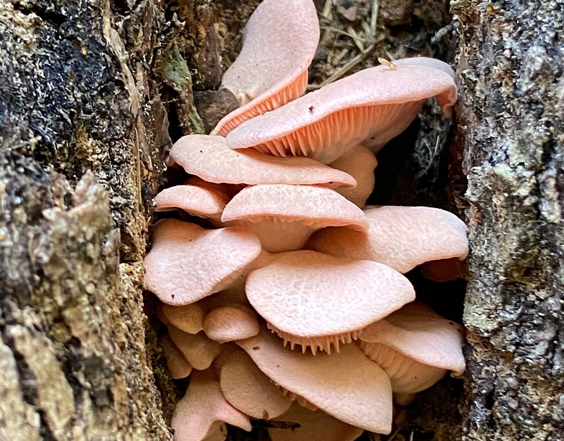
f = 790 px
the mushroom cap near column 349, row 112 overall length - 52 mm
camera-to-mushroom cap near column 349, row 112 distance - 177 mm
